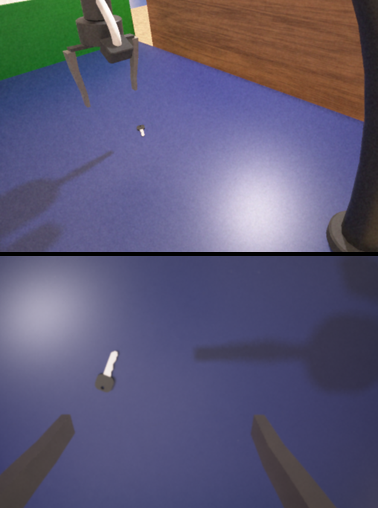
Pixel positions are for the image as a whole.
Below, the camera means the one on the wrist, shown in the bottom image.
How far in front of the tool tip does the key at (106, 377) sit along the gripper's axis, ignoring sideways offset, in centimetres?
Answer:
Roughly 12.1 centimetres.
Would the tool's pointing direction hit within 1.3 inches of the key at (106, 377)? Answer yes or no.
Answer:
No
